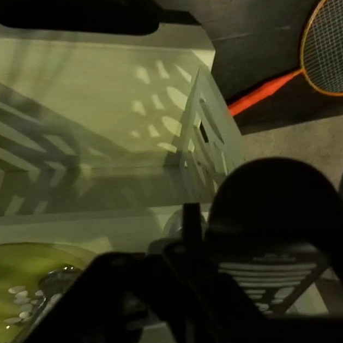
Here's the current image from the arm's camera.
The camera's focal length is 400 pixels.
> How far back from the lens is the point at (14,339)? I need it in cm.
About 51.0 cm.
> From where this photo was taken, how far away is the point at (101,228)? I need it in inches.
16.5 in.
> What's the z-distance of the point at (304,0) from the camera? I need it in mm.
It's 735 mm away.
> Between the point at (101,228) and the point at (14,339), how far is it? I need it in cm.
approx 21.7 cm
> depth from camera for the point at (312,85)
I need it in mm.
Maybe 880 mm.
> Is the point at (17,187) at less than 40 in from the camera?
yes
